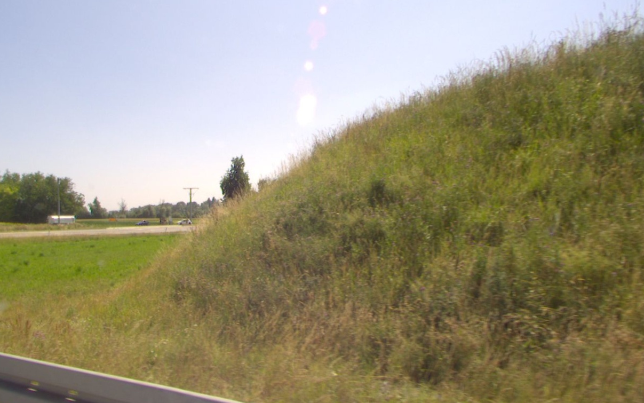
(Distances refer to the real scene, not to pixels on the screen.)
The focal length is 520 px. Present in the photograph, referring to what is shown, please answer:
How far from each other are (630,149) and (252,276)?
280 inches

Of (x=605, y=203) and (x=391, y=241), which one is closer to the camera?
(x=605, y=203)

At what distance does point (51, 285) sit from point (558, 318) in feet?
87.7

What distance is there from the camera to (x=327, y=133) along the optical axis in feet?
64.4

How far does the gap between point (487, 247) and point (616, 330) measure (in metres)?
2.31

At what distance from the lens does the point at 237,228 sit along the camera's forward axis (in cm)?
1461

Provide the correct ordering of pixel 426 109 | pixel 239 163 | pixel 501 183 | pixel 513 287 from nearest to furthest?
pixel 513 287 → pixel 501 183 → pixel 426 109 → pixel 239 163

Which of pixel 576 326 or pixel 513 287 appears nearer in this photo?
pixel 576 326

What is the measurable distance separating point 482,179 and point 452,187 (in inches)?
20.8

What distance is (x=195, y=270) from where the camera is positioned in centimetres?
1355

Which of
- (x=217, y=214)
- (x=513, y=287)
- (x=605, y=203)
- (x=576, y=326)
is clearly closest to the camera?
(x=576, y=326)

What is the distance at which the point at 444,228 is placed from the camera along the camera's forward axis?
9.32 metres

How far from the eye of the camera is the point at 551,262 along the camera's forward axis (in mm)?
7346

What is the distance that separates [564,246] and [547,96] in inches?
181

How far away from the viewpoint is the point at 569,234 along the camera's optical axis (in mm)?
8095

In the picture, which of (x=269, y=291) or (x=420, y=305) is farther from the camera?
(x=269, y=291)

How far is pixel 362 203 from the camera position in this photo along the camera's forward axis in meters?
11.1

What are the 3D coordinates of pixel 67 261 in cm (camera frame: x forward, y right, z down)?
(3932, -2009, 454)

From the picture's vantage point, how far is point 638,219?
7.46 m

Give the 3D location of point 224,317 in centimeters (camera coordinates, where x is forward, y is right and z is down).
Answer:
(953, -182, 208)

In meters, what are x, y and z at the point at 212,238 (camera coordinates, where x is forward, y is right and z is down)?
(14.88, -3.18, 1.04)

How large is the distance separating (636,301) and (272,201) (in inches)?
374

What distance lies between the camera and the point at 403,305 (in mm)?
8385
